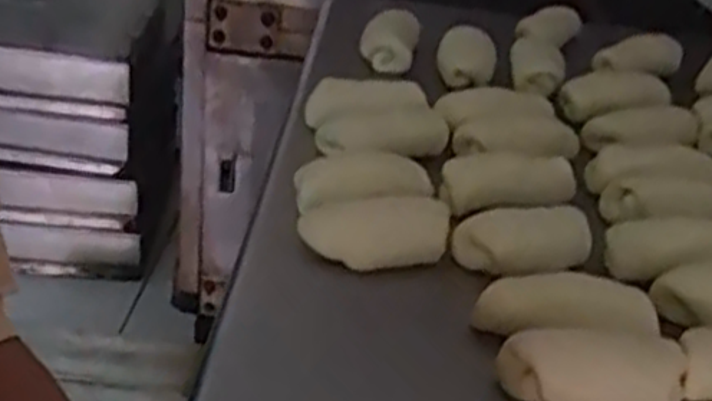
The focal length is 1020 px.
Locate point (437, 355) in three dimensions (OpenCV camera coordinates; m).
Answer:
(0.054, 0.104, 0.689)

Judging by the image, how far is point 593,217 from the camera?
820mm

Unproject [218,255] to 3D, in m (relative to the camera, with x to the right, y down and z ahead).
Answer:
(-0.253, 0.101, 1.883)

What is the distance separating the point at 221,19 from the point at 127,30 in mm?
566

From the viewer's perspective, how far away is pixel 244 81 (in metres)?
1.68

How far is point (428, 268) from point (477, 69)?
13.56 inches

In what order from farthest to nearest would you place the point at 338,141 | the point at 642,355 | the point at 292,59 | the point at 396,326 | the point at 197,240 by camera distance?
the point at 197,240 > the point at 292,59 > the point at 338,141 > the point at 396,326 > the point at 642,355

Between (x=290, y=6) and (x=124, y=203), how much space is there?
78.2 centimetres

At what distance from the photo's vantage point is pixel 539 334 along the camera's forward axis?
0.64 metres

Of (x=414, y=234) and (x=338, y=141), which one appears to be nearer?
(x=414, y=234)

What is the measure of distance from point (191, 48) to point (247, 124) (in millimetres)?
162

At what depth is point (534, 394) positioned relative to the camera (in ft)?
2.08

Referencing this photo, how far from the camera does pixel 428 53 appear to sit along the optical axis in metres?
1.07

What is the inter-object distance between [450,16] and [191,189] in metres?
0.79

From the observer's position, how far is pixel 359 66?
3.466 feet

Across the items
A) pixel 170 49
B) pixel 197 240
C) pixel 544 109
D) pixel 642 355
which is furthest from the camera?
pixel 170 49

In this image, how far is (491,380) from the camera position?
65.5 centimetres

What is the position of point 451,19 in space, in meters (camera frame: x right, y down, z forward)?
(0.108, -0.204, 1.155)

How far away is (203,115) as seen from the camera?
173.4 cm

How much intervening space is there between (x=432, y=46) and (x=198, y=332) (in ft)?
3.74

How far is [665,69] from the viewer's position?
113.5cm

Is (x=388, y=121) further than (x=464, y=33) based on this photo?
No

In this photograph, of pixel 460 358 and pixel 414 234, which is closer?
pixel 460 358
